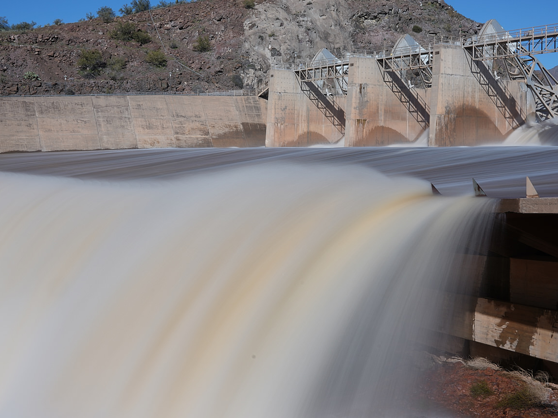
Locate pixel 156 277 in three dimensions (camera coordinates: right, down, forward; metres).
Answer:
(-1.15, 0.64, 6.00)

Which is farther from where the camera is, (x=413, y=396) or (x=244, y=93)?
(x=244, y=93)

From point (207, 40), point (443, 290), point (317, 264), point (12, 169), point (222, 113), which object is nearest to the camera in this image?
point (317, 264)

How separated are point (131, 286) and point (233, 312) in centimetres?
121

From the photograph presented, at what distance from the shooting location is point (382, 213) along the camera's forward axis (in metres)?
5.82

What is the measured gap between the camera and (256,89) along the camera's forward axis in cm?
4081

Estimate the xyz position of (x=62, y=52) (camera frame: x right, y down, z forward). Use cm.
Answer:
(-1538, -1108, 4399)

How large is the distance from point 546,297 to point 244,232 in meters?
3.24

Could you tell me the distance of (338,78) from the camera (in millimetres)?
32792

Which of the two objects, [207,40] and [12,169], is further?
[207,40]

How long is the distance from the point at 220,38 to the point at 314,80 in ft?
59.6

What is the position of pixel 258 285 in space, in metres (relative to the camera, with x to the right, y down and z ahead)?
(-0.18, 0.65, 5.48)

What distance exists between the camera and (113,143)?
93.1 feet

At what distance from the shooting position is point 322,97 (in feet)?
108

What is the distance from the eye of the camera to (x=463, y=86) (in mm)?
25484

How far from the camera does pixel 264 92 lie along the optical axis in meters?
33.8

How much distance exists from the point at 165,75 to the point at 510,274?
130 feet

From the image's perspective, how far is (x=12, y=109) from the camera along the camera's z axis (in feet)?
87.1

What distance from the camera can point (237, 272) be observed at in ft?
18.6

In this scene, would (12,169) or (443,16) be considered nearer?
(12,169)

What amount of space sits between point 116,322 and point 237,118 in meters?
27.1

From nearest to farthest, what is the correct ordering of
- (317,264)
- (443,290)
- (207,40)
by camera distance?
(317,264), (443,290), (207,40)

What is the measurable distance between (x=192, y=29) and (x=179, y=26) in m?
1.24
